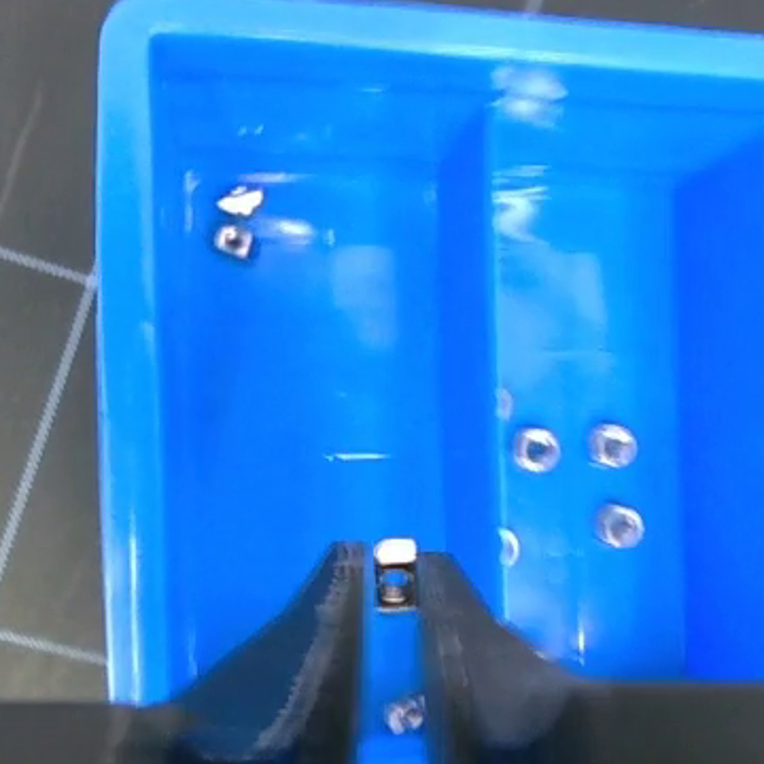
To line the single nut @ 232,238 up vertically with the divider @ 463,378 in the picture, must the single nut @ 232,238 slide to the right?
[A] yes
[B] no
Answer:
A
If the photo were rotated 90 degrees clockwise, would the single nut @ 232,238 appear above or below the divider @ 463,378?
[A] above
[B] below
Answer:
A
